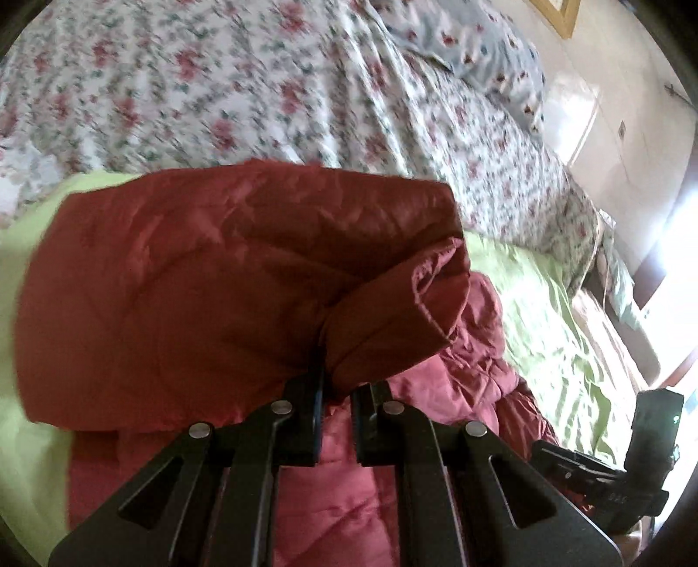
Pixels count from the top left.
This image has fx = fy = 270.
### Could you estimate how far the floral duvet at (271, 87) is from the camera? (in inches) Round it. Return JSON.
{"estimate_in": 10}

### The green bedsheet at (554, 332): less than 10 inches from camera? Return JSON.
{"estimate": false}

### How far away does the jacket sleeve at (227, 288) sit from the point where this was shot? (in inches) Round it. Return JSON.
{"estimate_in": 4}

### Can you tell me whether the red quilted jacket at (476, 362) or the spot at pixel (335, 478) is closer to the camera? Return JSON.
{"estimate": "spot at pixel (335, 478)"}

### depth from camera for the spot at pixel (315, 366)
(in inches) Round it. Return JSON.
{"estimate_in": 4}

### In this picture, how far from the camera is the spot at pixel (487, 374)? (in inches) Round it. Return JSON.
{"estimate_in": 10}

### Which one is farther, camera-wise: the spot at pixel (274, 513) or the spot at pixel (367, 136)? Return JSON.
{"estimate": "spot at pixel (367, 136)"}

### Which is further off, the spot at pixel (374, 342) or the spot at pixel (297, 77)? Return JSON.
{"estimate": "spot at pixel (297, 77)"}

